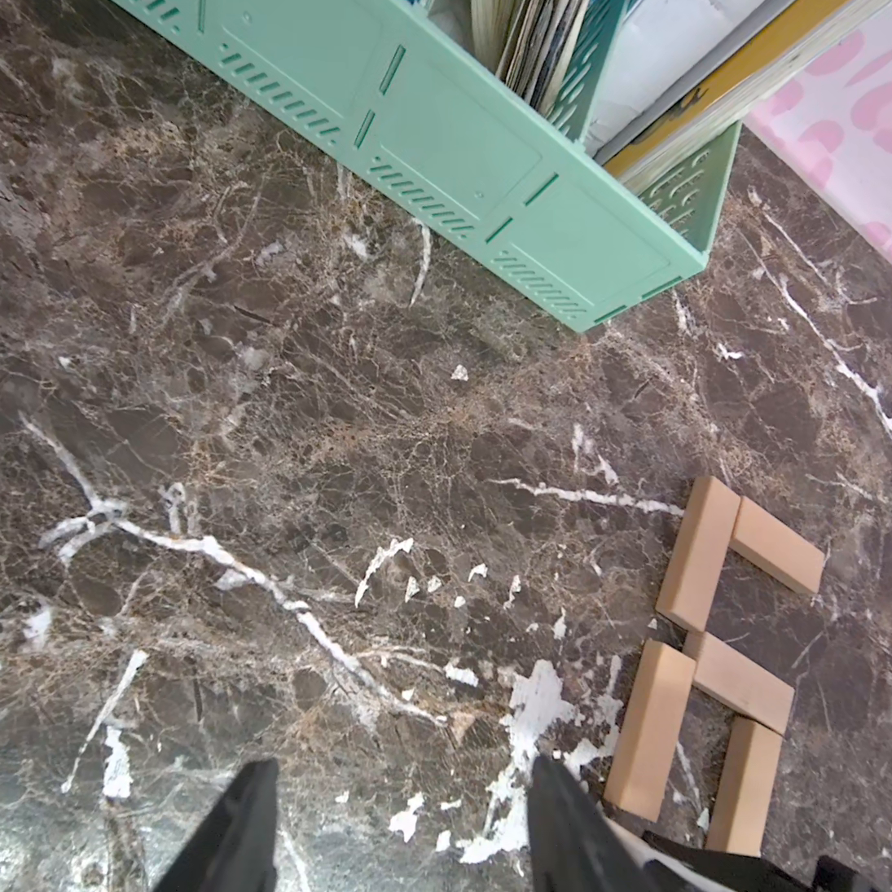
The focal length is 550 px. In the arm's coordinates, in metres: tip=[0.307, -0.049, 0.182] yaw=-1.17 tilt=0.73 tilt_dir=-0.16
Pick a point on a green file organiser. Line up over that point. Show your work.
Green file organiser: pixel (350, 67)
Going straight down, the gripper lands at: (244, 652)
Gap right in the image ≈ 0.024 m
Gap up in the image ≈ 0.232 m
Image right, in the arm's axes = (cos(yaw), sin(yaw)) = (cos(-1.17), sin(-1.17)) = (0.390, -0.921)
Image up, in the arm's axes = (-sin(yaw), cos(yaw)) = (0.921, 0.390)
Move = gap right · image right + gap up · image up = 0.024 · (0.390, -0.921) + 0.232 · (0.921, 0.390) = (0.223, 0.068) m
Target = tip + move = (0.307, -0.049) + (0.223, 0.068) = (0.530, 0.019) m
Length of the move = √(0.223² + 0.068²) = 0.233 m
Lined up to begin with (within 0.02 m)? 0.233 ≥ 0.02, so no
